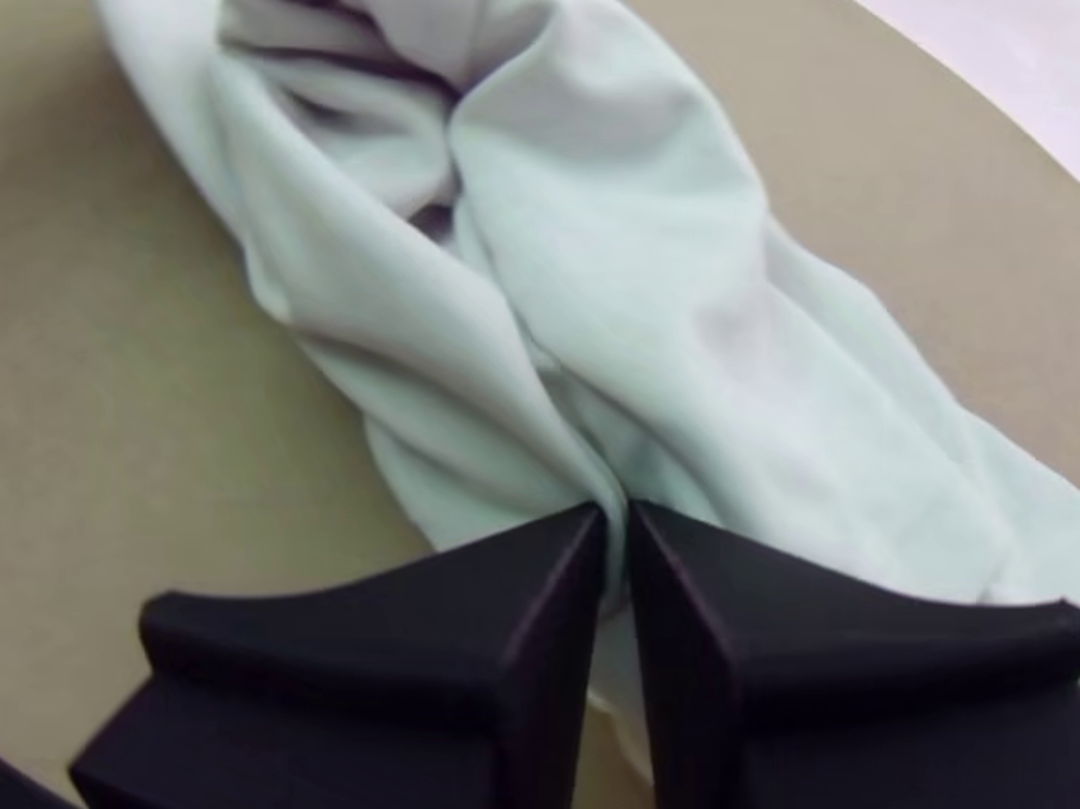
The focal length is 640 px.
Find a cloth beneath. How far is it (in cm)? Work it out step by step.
Position in the image: (462, 153)
Endpoints: (425, 531), (768, 211)
Span in the image = sqrt((768 - 425)^2 + (531 - 211)^2) = 469 px
Actual span ≈ 9.3 cm
Distance = focal length * actual span / span in the image = 640 * 9.3 / 469 = 12.7 cm
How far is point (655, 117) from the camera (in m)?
0.125
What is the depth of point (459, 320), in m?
0.104
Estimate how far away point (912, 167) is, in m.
0.256
